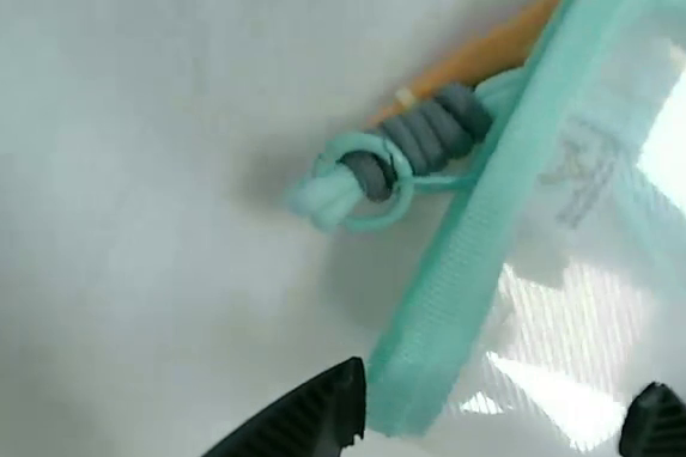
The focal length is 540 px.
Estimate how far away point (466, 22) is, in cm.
15.3
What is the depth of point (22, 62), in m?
0.167
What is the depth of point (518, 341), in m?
0.183
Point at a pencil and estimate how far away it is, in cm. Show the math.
Location: (479, 54)
Opposite edges: (372, 125), (549, 19)
Size in pixels = √((549 - 372)² + (125 - 19)²) = 206 px
Actual size ≈ 5.5 cm
Distance = focal length × actual size / size in pixels = 540 × 5.5 / 206 = 14.4 cm
